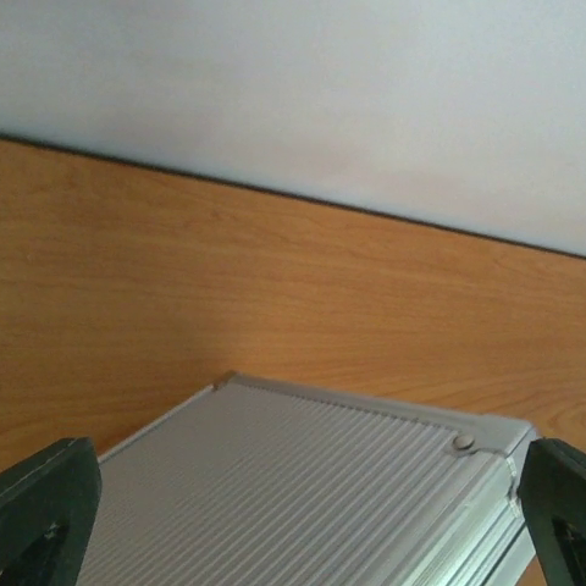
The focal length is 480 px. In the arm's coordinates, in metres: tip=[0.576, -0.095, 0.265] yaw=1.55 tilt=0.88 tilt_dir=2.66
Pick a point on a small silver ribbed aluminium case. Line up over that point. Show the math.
Small silver ribbed aluminium case: pixel (266, 482)
Going straight down, the gripper lands at: (128, 459)
Error right in the image ≈ 0.023 m
Error up in the image ≈ -0.007 m
Image right, in the arm's axes = (cos(yaw), sin(yaw)) = (cos(1.55), sin(1.55)) = (0.021, 1.000)
Image up, in the arm's axes = (-sin(yaw), cos(yaw)) = (-1.000, 0.021)
Move = error right × image right + error up × image up = 0.023 × (0.021, 1.000) + (-0.007) × (-1.000, 0.021) = (0.007, 0.023) m
Goal = tip + move = (0.576, -0.095) + (0.007, 0.023) = (0.583, -0.072) m
Distance to move = √(0.007² + 0.023²) = 0.024 m
Lined up to begin with (within 0.02 m)? 0.024 ≥ 0.02, so no
